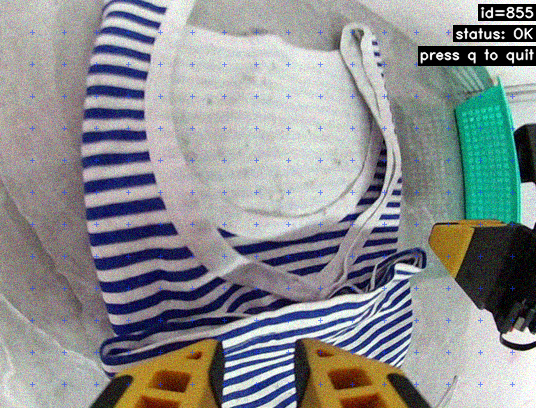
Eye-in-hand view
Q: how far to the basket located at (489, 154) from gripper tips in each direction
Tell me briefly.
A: You'd move 33.8 centimetres to the right, 2.0 centimetres up and 24.4 centimetres forward.
